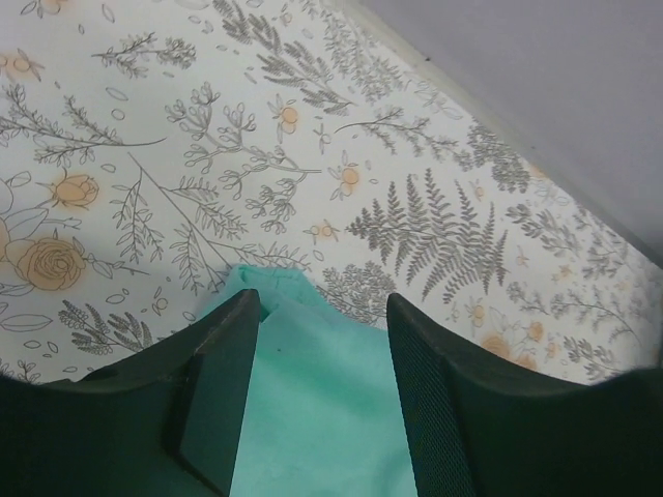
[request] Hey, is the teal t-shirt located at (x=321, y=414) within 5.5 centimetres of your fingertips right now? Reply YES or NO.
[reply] NO
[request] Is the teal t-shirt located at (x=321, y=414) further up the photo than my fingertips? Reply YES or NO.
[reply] NO
